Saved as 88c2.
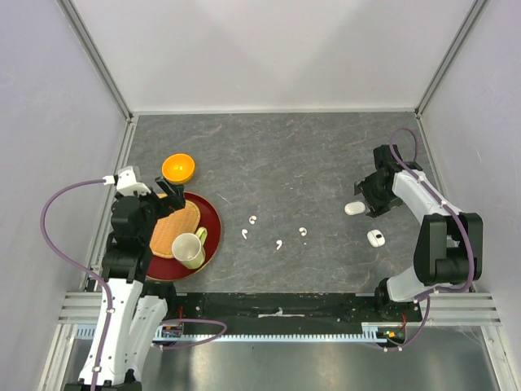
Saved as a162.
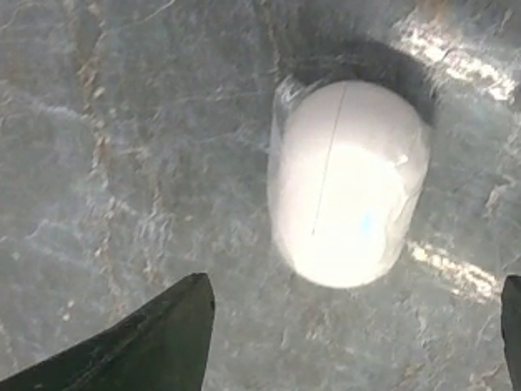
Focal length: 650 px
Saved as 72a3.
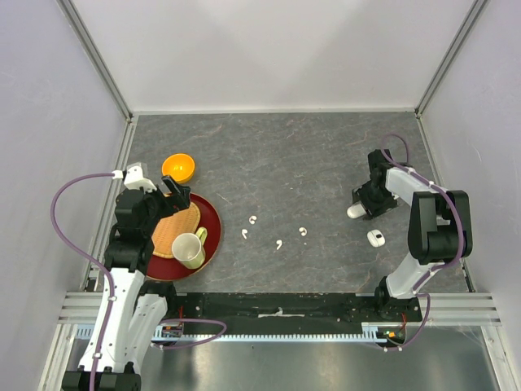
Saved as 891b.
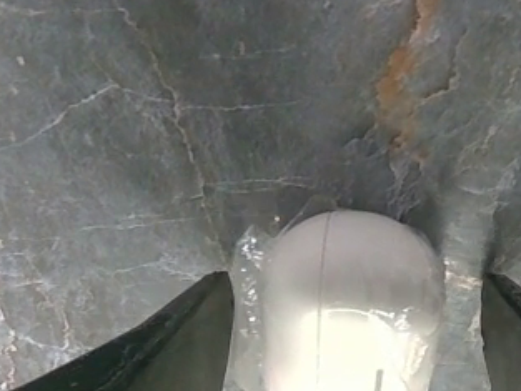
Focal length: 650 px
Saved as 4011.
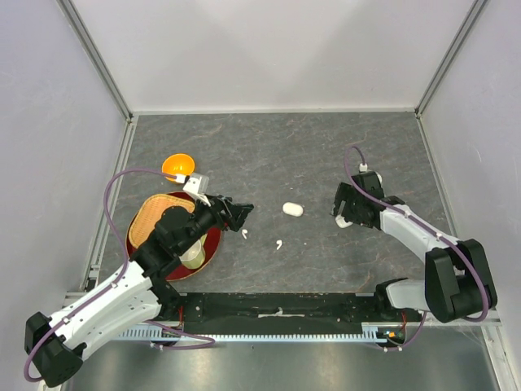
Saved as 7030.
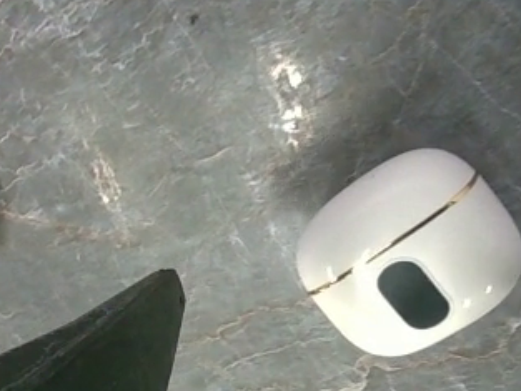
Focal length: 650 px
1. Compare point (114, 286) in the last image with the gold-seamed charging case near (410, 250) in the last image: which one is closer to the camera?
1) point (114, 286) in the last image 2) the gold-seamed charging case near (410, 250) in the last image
2)
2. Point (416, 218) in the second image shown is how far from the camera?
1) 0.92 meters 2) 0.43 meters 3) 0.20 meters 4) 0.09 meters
3)
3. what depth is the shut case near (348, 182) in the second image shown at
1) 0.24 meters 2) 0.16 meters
2)
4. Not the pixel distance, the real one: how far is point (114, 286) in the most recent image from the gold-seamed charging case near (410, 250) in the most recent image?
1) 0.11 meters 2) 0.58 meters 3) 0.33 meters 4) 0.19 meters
1)
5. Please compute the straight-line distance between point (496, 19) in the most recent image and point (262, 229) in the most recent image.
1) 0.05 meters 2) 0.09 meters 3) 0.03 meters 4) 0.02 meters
2)
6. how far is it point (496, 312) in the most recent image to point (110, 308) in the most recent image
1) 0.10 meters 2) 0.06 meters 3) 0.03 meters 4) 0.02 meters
1)
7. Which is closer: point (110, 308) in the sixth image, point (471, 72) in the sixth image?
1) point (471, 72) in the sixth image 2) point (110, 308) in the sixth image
2)
